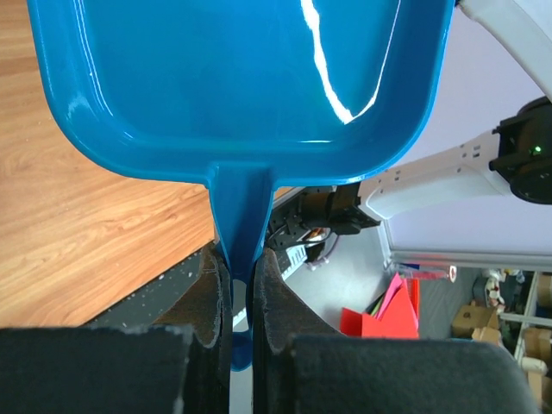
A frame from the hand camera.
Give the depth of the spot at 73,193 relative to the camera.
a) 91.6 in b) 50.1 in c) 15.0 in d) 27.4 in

c) 15.0 in

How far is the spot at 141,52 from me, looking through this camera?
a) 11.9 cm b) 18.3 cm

a) 11.9 cm

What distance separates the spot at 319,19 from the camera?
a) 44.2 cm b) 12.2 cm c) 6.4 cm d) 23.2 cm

b) 12.2 cm

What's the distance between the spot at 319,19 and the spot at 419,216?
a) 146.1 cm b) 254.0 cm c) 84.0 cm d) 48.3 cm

c) 84.0 cm

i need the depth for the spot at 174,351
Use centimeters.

3.2 cm.

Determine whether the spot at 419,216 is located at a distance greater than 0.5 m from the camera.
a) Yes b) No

a) Yes

